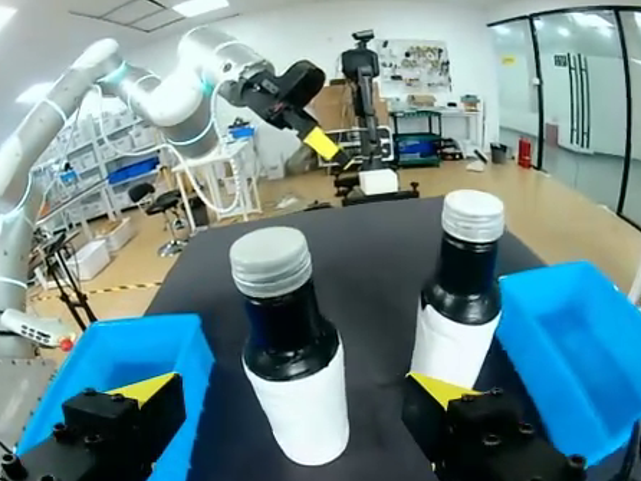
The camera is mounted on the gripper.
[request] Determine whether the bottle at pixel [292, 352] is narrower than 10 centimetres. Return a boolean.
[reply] true
